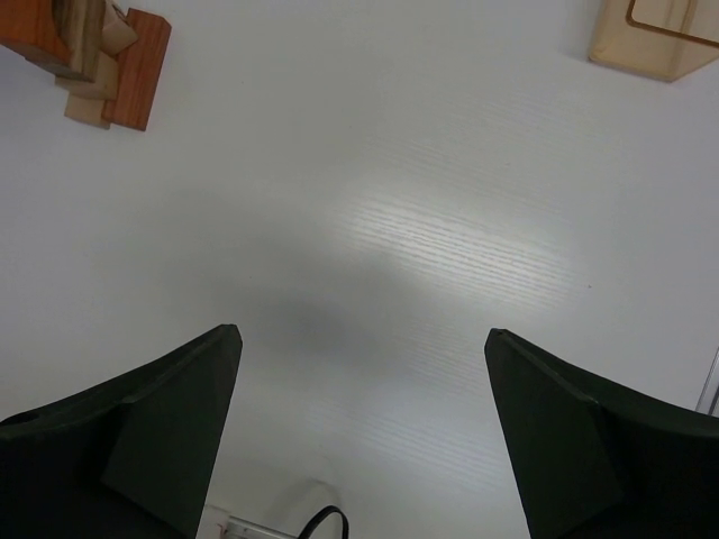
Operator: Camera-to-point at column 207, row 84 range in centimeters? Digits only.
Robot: 35.9
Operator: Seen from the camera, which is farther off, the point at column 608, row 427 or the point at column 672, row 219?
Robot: point at column 672, row 219
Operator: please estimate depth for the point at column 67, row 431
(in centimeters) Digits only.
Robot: 6.5
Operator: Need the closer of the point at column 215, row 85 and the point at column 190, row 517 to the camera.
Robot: point at column 190, row 517
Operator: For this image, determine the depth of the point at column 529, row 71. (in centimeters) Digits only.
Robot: 35.1
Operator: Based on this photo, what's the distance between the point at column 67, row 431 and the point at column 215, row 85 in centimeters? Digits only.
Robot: 35.3
